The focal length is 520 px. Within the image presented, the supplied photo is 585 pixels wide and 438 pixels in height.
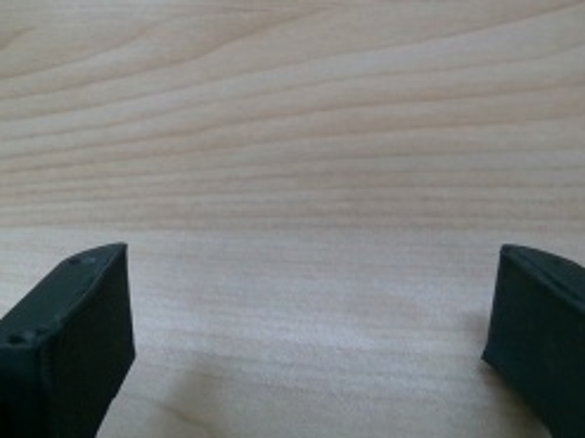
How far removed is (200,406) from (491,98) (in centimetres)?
11.0

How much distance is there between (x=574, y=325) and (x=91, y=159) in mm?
130

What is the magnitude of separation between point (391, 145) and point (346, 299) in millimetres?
46

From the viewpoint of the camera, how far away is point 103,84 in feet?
0.548

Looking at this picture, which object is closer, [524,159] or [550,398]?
[550,398]

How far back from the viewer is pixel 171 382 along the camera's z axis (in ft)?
0.370

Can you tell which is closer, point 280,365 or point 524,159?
point 280,365

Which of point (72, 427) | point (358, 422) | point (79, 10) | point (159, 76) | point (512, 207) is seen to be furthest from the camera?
point (79, 10)

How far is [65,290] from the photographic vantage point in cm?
7.6

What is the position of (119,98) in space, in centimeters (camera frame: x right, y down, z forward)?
(-5.5, -3.8, 16.3)

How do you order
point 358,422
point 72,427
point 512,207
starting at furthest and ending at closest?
point 512,207 > point 358,422 > point 72,427

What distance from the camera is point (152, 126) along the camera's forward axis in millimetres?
154

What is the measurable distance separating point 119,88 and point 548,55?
128 mm

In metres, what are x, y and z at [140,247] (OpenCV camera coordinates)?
(-0.040, 0.007, 0.133)

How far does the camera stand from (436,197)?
130mm

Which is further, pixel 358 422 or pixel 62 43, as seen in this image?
pixel 62 43

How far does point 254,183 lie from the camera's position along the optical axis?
0.139 m

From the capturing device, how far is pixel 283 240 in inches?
5.06

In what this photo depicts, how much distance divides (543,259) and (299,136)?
7.8 cm

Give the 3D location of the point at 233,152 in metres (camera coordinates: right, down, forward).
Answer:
(-0.017, -0.019, 0.145)

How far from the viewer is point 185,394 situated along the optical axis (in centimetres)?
11.1

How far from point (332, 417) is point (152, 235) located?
65 millimetres

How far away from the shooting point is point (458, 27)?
0.524 feet
